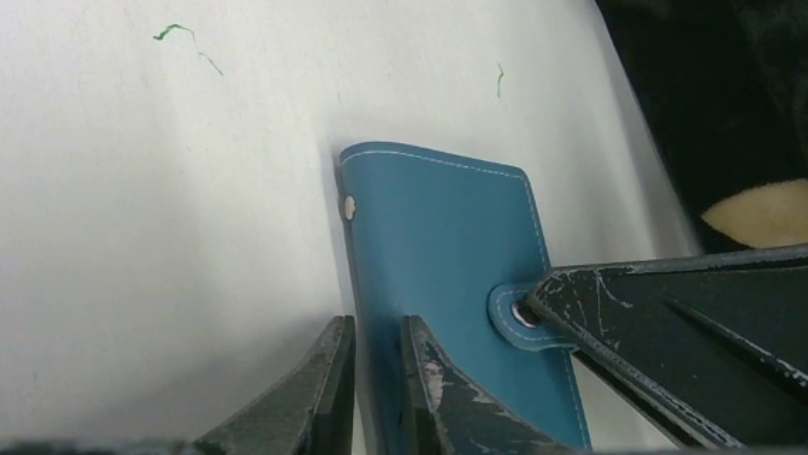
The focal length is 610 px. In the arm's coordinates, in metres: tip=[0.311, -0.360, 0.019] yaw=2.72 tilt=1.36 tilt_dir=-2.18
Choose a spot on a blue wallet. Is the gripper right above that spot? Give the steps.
Blue wallet: pixel (448, 250)
Where the gripper would land: (368, 332)
Gap right in the image ≈ 0.022 m
Gap up in the image ≈ 0.026 m
Image right, in the arm's axes = (cos(yaw), sin(yaw)) = (cos(2.72), sin(2.72)) = (-0.912, 0.409)
Image up, in the arm's axes = (-sin(yaw), cos(yaw)) = (-0.409, -0.912)
Move = gap right × image right + gap up × image up = 0.022 × (-0.912, 0.409) + 0.026 × (-0.409, -0.912) = (-0.031, -0.015) m
Goal = tip + move = (0.311, -0.360) + (-0.031, -0.015) = (0.280, -0.375) m
Distance to move = √((-0.031)² + (-0.015)²) = 0.034 m
Lined up (within 0.02 m)? 0.034 ≥ 0.02, so no
